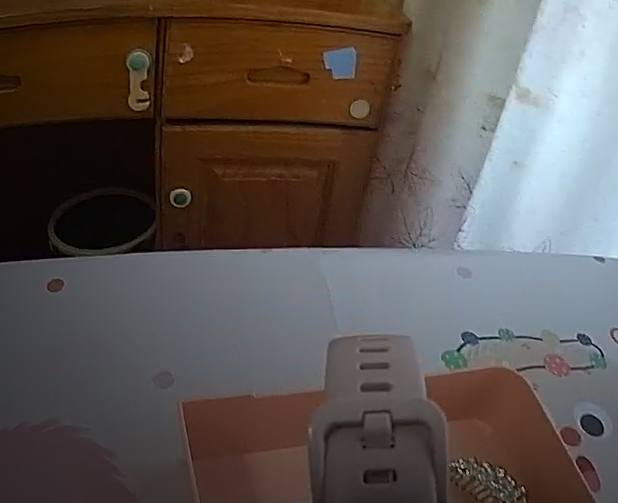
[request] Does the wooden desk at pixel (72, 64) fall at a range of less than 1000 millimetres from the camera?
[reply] Yep.
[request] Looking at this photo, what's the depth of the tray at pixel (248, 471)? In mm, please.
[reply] Roughly 264 millimetres.
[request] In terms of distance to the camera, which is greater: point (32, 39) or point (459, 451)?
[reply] Point (32, 39) sits farther back.
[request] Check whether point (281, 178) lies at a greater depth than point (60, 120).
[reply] Yep.
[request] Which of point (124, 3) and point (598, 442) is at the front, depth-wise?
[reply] Point (598, 442) is closer.
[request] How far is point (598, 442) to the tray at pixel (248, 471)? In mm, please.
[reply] Straight line: 214 millimetres.
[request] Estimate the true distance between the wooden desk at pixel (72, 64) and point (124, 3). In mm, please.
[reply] Close to 110 millimetres.
